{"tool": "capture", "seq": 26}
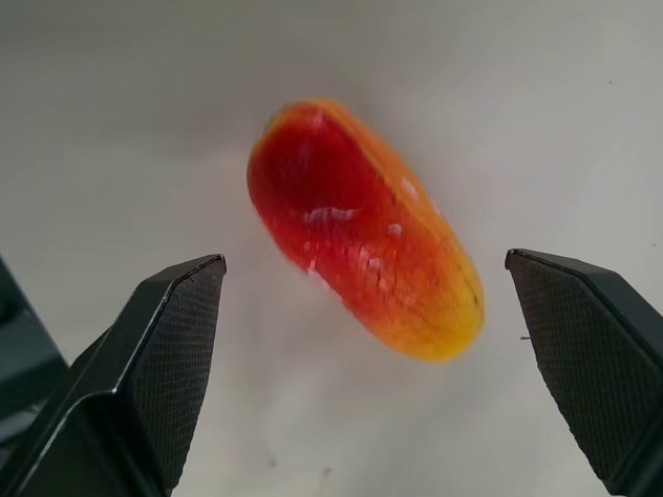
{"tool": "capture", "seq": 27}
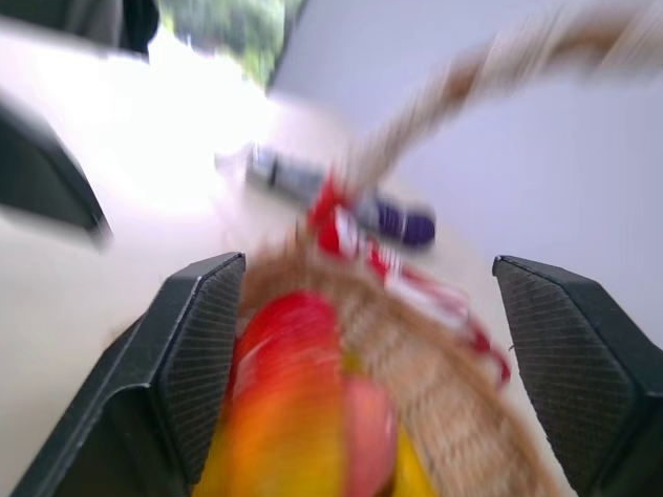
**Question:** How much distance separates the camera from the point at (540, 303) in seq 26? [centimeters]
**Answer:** 8.9 centimetres

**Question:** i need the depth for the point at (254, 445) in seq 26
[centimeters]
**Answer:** 14.8 centimetres

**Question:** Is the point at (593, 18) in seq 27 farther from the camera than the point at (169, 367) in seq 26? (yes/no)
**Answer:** yes

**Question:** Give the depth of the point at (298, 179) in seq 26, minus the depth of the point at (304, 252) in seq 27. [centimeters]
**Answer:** -9.9 centimetres

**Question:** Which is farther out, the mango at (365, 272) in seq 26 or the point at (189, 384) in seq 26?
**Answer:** the mango at (365, 272) in seq 26

